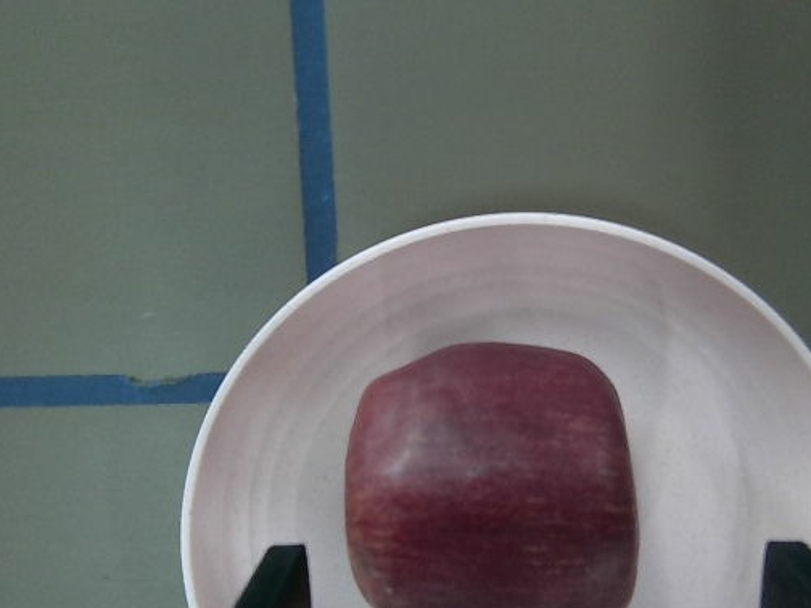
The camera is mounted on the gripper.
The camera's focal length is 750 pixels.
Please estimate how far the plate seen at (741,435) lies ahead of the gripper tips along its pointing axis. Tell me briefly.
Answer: Close to 2.9 inches.
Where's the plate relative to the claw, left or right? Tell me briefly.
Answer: Right, I think.
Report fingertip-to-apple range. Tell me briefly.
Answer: Around 0.6 inches, I'd say.
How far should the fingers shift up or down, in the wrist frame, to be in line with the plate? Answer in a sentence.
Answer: Offset is 0.3 inches up.
